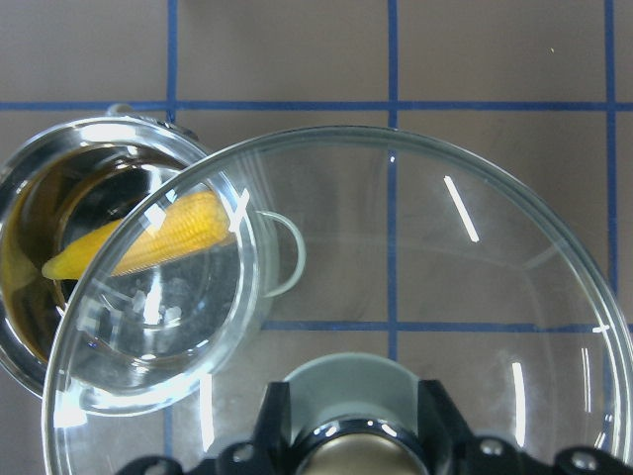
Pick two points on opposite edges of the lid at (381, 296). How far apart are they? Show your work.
Actual size ≈ 22.0 cm
Edges: (70, 303), (610, 291)
Apparent size = √((610 - 70)² + (303 - 291)²) = 540 px
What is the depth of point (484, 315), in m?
0.488
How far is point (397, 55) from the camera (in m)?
0.495
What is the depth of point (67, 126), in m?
0.372
